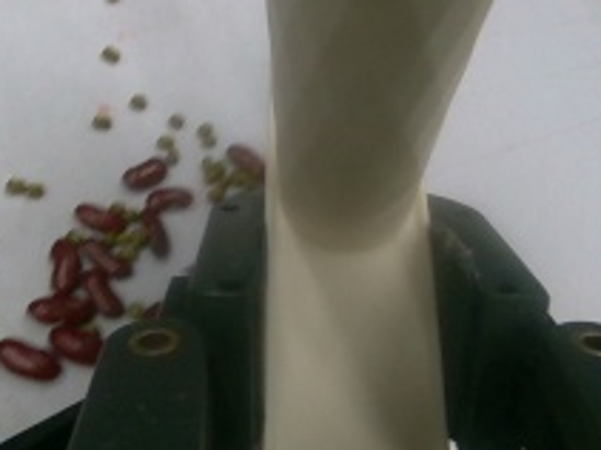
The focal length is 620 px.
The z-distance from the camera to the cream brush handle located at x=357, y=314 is 9 cm.
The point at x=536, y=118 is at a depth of 29 cm.
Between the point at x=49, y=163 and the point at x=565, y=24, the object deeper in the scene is the point at x=565, y=24.
